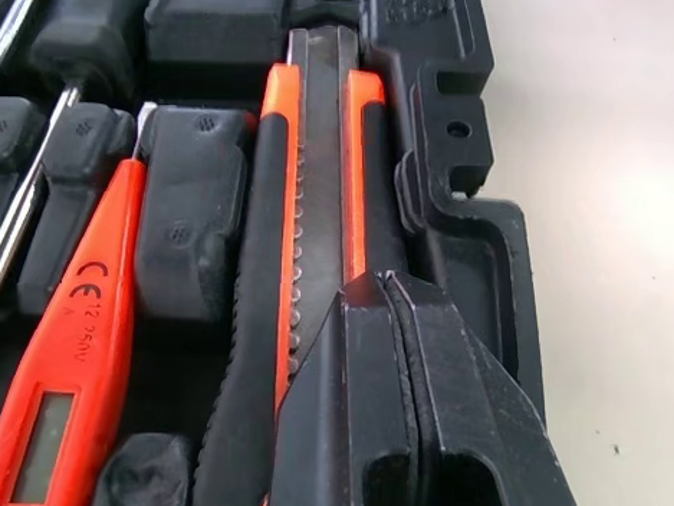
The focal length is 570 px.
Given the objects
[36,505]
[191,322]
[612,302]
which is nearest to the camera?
[36,505]

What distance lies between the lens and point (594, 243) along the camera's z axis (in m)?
0.133

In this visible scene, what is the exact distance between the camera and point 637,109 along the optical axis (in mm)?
159

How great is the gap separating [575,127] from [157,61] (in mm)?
110

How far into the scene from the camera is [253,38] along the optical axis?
0.445 ft

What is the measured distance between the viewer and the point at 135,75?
0.455 ft

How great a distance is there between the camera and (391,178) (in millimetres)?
135

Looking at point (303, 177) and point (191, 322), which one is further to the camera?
point (303, 177)

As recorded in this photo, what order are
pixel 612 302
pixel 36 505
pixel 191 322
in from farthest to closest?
1. pixel 612 302
2. pixel 191 322
3. pixel 36 505

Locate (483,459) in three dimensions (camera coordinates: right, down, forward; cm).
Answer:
(1.7, 2.4, 6.5)

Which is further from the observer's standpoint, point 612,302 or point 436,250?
point 612,302

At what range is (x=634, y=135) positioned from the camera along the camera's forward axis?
153 mm

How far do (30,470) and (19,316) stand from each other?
0.034m

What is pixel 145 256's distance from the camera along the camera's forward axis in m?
0.100

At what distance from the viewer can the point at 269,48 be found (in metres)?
0.135

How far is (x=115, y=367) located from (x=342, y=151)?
7.6 cm

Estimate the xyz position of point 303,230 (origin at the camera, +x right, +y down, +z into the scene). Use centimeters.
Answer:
(-0.7, -0.5, 12.3)

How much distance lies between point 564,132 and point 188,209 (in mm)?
102

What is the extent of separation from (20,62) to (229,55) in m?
0.051

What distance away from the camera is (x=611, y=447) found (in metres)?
0.106

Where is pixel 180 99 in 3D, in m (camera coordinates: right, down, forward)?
(-0.039, -0.038, 0.142)
